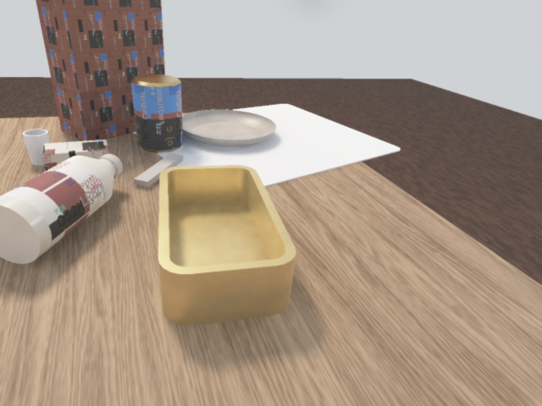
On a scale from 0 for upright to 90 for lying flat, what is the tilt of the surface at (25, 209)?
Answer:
55 degrees
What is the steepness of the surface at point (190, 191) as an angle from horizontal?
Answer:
90 degrees
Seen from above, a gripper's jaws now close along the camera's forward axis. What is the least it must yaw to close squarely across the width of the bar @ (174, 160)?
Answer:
75 degrees
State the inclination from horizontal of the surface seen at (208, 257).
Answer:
0 degrees
